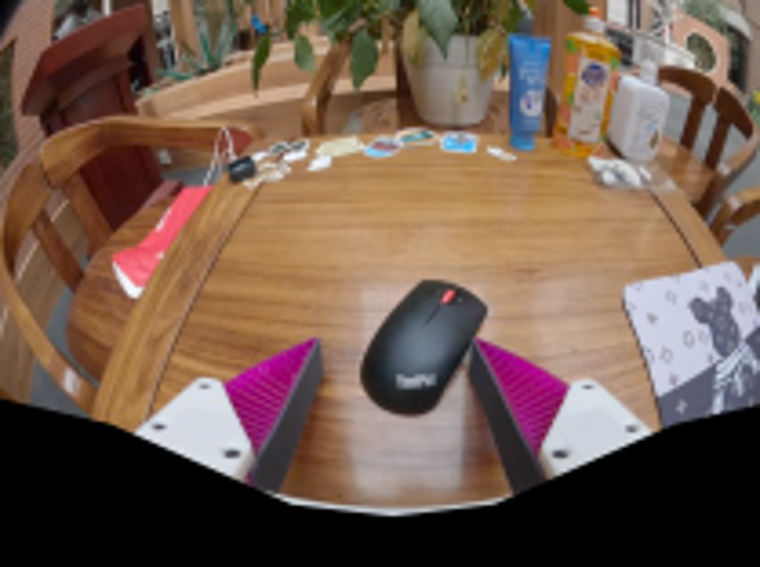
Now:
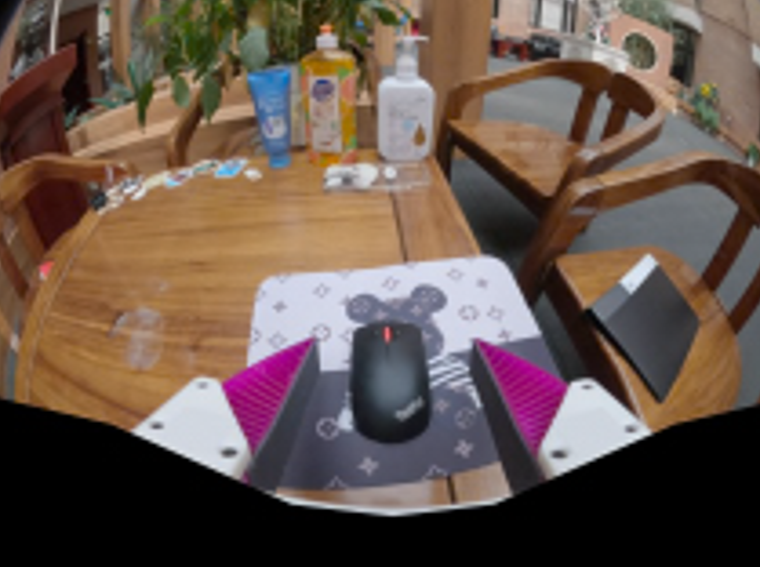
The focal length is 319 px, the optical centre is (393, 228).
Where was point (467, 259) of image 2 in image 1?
[726, 264]
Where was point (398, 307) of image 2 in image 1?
[715, 307]
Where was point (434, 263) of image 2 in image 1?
[715, 267]
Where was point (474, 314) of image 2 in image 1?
[744, 311]
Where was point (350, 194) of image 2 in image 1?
[627, 192]
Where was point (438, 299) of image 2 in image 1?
[729, 299]
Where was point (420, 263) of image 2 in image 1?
[710, 267]
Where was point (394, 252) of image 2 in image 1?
[690, 257]
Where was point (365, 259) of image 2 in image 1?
[678, 264]
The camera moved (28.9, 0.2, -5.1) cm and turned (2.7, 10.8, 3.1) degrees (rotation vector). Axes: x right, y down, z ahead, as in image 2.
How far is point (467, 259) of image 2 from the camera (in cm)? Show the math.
Match in image 1: (726, 264)
Lens distortion: too large to triangulate
Depth by eye ≈ 32.9 cm
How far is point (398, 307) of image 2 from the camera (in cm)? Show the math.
Match in image 1: (715, 307)
Lens distortion: too large to triangulate
Depth by eye ≈ 27.9 cm
